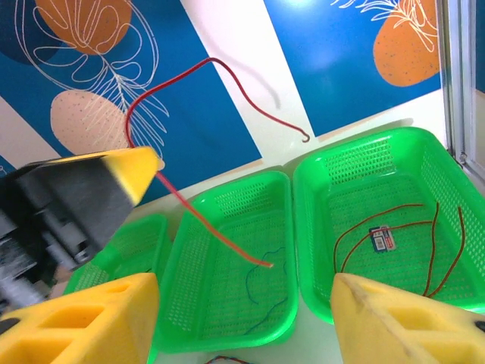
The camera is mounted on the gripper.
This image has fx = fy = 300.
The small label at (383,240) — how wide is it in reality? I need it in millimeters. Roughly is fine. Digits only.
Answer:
35
